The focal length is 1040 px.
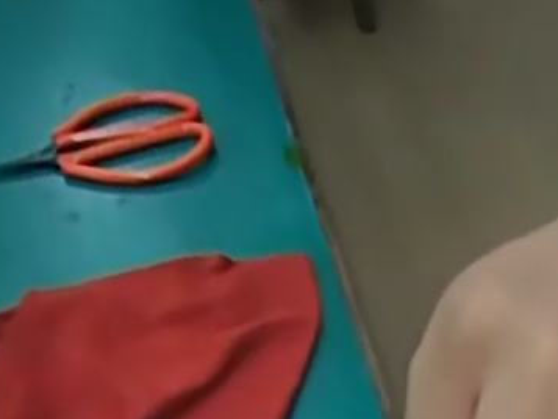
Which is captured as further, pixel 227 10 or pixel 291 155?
pixel 227 10

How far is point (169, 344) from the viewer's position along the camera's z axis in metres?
0.422

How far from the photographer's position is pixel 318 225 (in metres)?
0.474

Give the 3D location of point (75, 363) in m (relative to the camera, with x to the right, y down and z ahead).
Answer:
(-0.077, 0.059, 0.410)

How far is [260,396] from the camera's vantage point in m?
0.403

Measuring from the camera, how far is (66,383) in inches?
15.89

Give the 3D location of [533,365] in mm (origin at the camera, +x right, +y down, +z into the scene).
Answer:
(42, 26, 169)

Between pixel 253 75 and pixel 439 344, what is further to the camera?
pixel 253 75

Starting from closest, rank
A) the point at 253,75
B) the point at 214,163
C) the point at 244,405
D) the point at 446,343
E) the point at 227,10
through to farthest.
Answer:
1. the point at 446,343
2. the point at 244,405
3. the point at 214,163
4. the point at 253,75
5. the point at 227,10

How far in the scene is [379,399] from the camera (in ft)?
1.348

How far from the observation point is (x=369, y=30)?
2133mm

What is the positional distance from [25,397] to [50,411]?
0.035 feet

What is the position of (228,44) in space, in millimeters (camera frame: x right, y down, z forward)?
(-29, -97, 622)

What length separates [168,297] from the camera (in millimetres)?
444

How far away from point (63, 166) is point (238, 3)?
19.0 centimetres

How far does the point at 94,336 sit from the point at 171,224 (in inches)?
3.85

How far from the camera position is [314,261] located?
46.3cm

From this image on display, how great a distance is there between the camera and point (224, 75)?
575 millimetres

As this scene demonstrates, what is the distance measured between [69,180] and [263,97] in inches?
4.42

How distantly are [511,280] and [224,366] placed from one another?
240mm

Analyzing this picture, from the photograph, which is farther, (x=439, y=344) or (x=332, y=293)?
(x=332, y=293)

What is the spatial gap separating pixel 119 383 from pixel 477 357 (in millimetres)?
248

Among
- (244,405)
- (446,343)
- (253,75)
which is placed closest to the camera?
(446,343)
